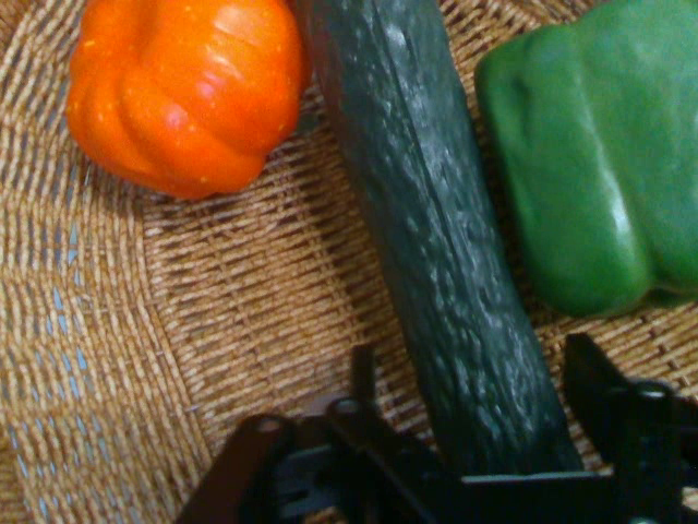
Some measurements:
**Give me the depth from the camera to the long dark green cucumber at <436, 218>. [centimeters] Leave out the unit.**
17.2

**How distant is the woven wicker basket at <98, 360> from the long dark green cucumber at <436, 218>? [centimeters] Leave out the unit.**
12.4

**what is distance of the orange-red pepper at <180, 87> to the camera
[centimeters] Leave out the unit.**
18.5

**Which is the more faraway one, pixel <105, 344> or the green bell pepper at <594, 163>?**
pixel <105, 344>

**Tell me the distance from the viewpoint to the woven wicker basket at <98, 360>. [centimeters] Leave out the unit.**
22.0

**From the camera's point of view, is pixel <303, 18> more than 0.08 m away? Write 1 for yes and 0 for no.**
1

